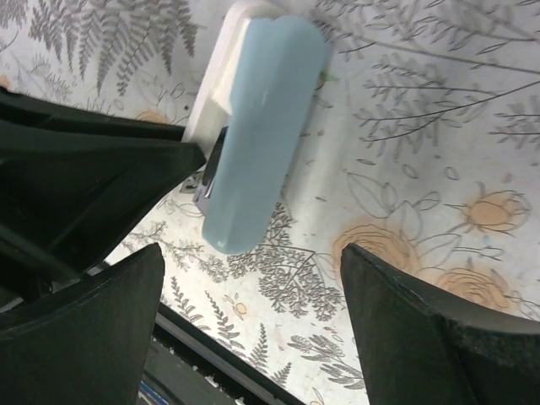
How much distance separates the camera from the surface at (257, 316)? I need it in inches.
The camera is 8.7 inches from the surface at (257, 316).
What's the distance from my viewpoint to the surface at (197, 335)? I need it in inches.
It's roughly 10.1 inches from the lens.
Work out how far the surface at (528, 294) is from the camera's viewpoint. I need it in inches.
Around 5.8 inches.
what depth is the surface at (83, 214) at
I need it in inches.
Looks like 5.8 inches.
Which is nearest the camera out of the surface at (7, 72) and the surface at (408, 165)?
The surface at (408, 165) is closest.
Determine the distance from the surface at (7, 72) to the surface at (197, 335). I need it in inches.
About 10.3 inches, straight-line.
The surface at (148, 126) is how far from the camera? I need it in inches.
I'd say 6.5 inches.
